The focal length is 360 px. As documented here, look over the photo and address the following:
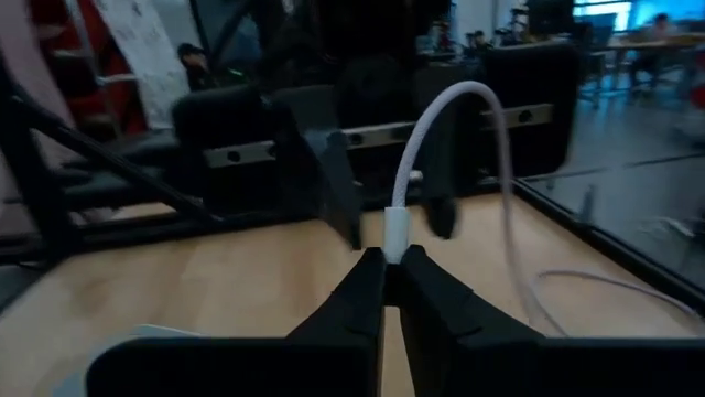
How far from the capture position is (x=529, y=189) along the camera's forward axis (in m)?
0.566

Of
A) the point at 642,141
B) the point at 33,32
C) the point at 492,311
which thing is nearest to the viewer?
the point at 492,311

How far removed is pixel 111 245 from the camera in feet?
1.778

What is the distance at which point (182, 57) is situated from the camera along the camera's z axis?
2.635 metres

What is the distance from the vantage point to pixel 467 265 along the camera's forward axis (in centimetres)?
42.3

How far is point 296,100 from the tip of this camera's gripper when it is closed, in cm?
8.5

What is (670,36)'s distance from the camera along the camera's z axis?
12.047ft

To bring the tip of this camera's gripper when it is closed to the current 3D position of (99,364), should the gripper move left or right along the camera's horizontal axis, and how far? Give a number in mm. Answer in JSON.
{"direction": "left", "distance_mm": 36}

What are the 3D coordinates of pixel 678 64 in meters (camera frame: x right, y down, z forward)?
(3.278, -1.376, 3.576)

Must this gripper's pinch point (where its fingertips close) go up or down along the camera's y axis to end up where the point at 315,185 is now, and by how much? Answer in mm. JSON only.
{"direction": "up", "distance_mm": 25}

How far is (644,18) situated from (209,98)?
534.9 cm

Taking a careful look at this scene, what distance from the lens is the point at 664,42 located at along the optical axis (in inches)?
145.34

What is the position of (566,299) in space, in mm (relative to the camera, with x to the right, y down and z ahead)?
(212, 101, 354)

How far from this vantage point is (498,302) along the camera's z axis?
14.16 inches

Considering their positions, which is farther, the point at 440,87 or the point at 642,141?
the point at 642,141

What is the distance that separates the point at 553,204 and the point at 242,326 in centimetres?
44.1

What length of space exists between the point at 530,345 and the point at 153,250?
0.586m

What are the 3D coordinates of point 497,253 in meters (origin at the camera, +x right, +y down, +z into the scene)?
(0.176, 0.067, 0.442)

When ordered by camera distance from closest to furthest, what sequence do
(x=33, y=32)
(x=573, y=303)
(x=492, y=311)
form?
(x=492, y=311)
(x=573, y=303)
(x=33, y=32)

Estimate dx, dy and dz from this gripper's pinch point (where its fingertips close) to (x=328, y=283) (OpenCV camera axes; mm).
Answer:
(-43, 80, 305)

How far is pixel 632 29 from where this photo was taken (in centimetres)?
402.8

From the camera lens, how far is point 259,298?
400 millimetres

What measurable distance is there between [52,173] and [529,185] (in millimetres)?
721

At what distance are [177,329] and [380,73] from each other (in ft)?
1.108

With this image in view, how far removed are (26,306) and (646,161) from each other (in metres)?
3.852

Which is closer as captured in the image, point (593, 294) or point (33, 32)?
point (593, 294)
